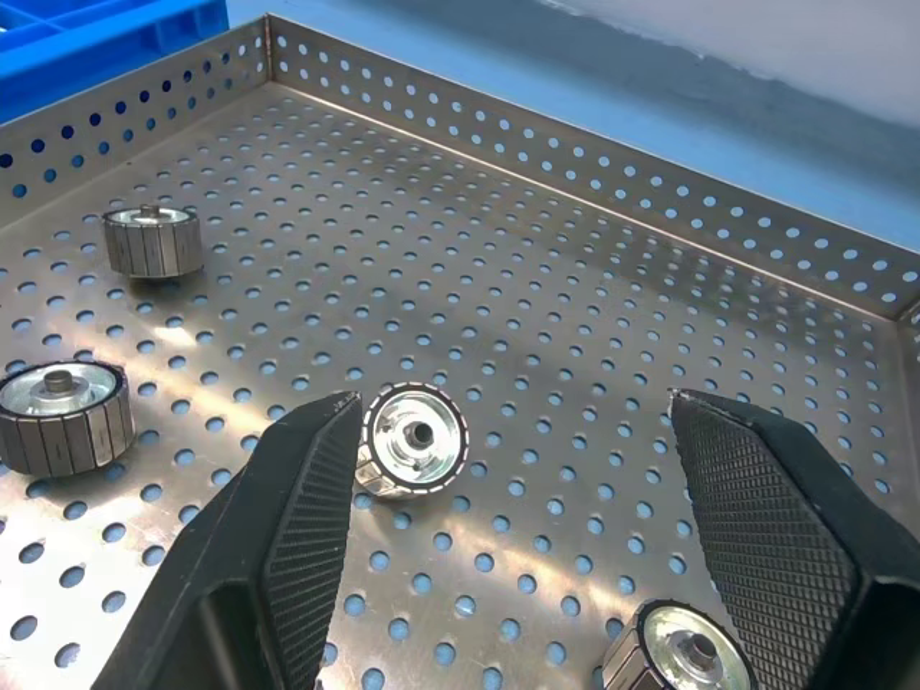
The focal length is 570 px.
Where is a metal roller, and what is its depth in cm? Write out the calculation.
Position in the image: (151, 240)
Edges: (149, 205), (157, 278)
Size in pixels = sqrt((157 - 149)^2 + (278 - 205)^2) = 73 px
Physical size: about 3.2 cm
Depth = focal length * physical size / size in pixels = 570 * 3.2 / 73 = 25.0 cm
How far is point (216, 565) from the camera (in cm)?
6.0
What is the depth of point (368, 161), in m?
0.357
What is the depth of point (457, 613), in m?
0.189
